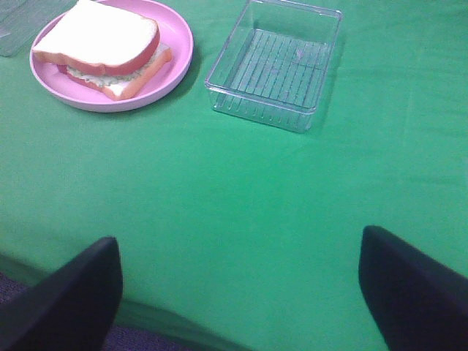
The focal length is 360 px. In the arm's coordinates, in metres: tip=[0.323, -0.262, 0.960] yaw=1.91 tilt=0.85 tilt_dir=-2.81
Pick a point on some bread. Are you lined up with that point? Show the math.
Bread: pixel (88, 38)
Going straight down, the gripper lands at: (223, 321)
Error right in the picture: about -0.167 m
Error up in the picture: about 0.314 m
Picture right, in the arm's axes = (cos(yaw), sin(yaw)) = (cos(1.91), sin(1.91)) = (-0.333, 0.943)
Picture up, in the arm's axes = (-sin(yaw), cos(yaw)) = (-0.943, -0.333)
Move = error right * picture right + error up * picture up = -0.167 * (-0.333, 0.943) + 0.314 * (-0.943, -0.333) = (-0.240, -0.262) m
Goal = tip + move = (0.323, -0.262) + (-0.240, -0.262) = (0.083, -0.524) m
Length of the move = sqrt((-0.240)^2 + (-0.262)^2) = 0.355 m
Lined up (within 0.02 m)? 0.355 >= 0.02, so no
